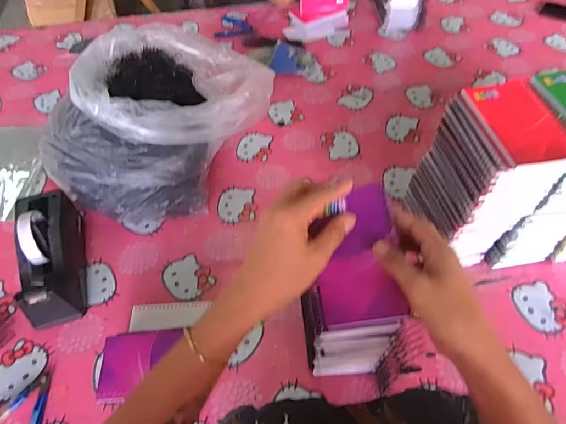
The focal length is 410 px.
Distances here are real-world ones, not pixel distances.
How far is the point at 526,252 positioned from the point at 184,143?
0.60 meters

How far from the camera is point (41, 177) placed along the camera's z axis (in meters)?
0.83

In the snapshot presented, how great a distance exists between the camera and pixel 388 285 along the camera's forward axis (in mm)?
391

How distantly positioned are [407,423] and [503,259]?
0.30 m

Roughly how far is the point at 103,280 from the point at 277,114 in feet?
1.67

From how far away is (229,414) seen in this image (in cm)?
56.9

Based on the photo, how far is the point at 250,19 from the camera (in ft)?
3.90

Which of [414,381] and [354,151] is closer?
[414,381]

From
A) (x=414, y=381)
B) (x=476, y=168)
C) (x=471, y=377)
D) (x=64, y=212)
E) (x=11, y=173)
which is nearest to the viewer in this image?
(x=471, y=377)

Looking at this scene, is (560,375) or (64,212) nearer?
(560,375)

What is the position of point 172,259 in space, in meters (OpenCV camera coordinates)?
(-0.193, 0.083, 0.714)

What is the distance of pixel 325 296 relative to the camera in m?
0.40

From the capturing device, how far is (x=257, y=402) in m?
0.58

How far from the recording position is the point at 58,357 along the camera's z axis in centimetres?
61.2

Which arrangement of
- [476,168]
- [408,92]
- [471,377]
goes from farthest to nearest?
1. [408,92]
2. [476,168]
3. [471,377]

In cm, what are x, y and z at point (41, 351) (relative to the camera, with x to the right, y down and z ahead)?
(-36.7, 21.2, 62.2)

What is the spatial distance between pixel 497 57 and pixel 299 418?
988 mm

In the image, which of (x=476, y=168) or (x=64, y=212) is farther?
(x=64, y=212)

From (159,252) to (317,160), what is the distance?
0.36 meters

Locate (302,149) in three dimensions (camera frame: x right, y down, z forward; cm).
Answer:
(4.1, -13.2, 86.1)

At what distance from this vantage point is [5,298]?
677 millimetres

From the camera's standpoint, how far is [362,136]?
0.89 m

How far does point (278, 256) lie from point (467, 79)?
0.86 metres
